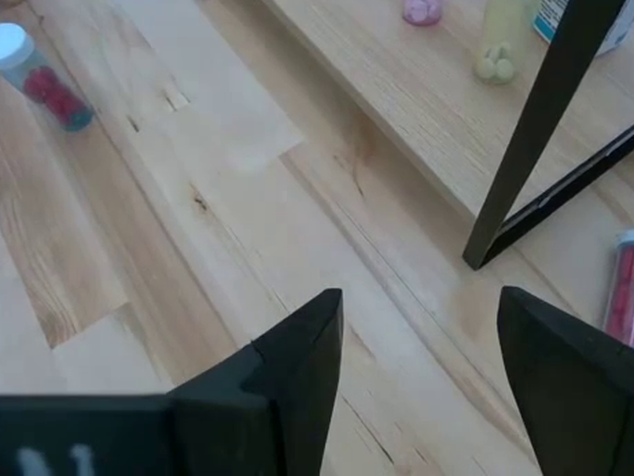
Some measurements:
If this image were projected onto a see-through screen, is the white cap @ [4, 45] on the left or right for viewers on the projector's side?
left
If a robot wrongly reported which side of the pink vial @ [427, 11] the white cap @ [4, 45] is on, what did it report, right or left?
right
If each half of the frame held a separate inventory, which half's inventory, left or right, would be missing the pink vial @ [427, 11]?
left
